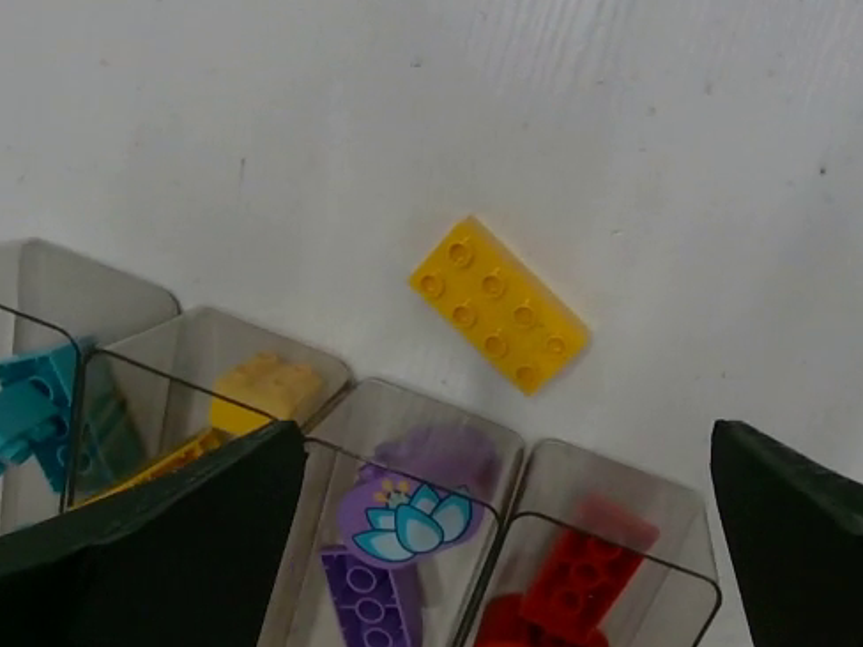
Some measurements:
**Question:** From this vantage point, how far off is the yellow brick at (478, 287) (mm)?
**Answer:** 249mm

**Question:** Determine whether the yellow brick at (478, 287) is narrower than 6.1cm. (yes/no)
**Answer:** Yes

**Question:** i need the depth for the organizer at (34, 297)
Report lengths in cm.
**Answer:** 25.1cm

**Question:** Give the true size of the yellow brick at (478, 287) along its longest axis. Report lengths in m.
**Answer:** 0.062m

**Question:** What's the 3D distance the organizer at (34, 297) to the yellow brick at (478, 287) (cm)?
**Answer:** 16.3cm

